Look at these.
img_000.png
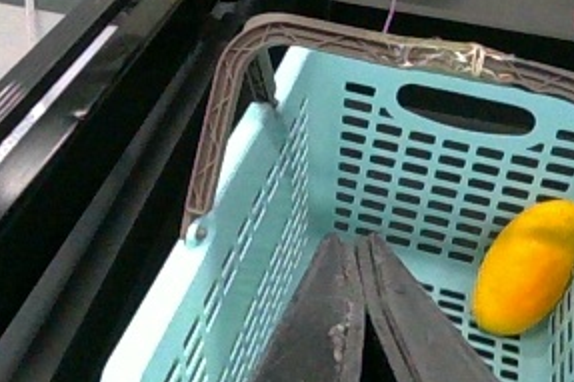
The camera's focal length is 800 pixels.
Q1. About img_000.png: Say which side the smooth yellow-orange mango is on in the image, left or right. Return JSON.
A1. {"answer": "right"}

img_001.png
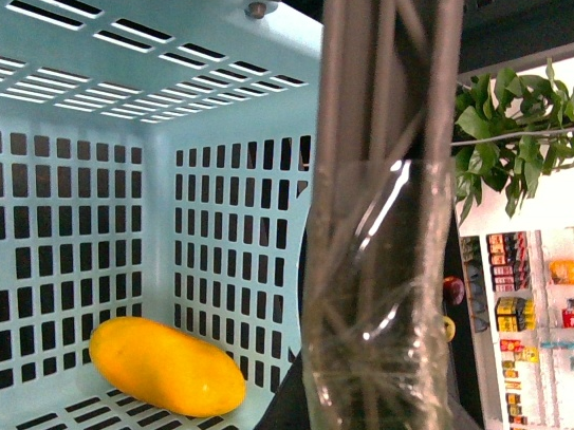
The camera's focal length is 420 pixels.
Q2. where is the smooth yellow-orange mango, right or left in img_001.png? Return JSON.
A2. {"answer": "left"}

